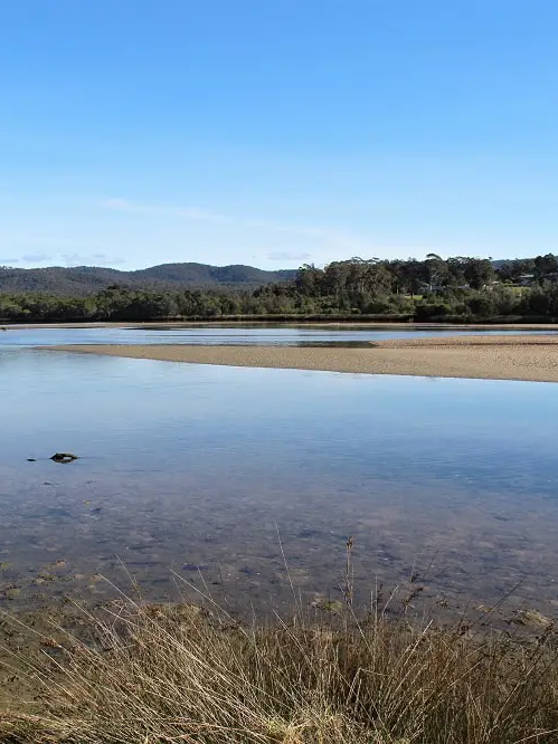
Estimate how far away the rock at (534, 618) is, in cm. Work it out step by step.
Opposite edges: (517, 615), (552, 622)
True size ≈ 28.2 cm
Size in pixels = √((552 - 517)² + (622 - 615)²) = 36 px
Focal length ≈ 830 px
Distance = focal length × true size / size in pixels = 830 × 28.2 / 36 = 650.2 cm
